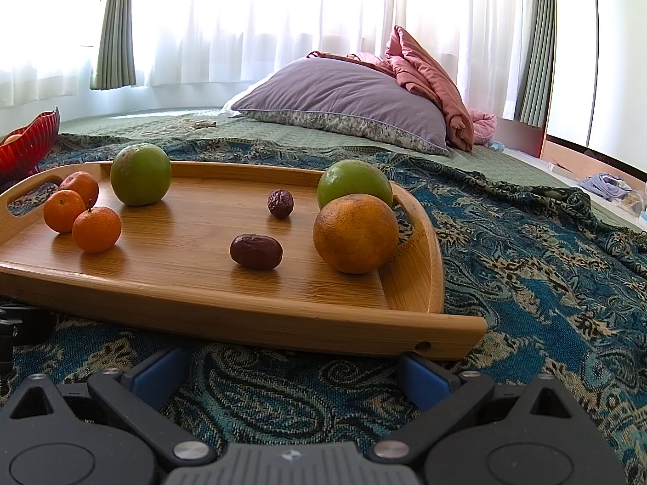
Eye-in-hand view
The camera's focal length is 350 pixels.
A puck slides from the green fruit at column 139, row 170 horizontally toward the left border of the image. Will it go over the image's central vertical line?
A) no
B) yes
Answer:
A)
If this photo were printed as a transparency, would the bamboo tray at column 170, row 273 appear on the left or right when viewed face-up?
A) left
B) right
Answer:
A)
